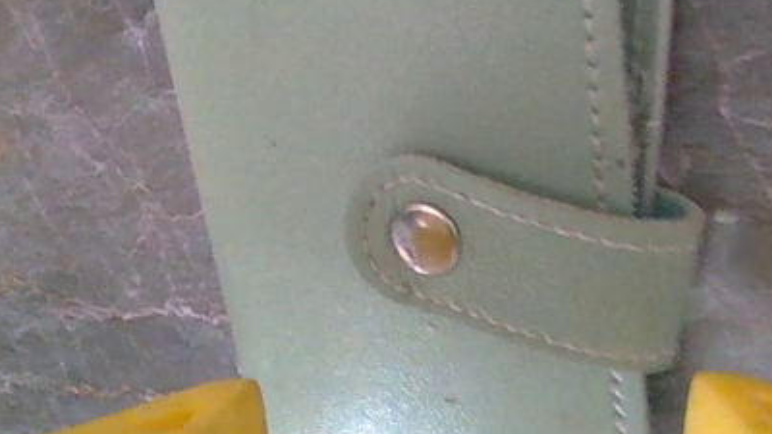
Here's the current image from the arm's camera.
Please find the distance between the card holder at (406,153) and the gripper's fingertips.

About 0.034 meters

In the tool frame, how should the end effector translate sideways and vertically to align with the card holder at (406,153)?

Left: 0.009 meters, up: 0.023 meters

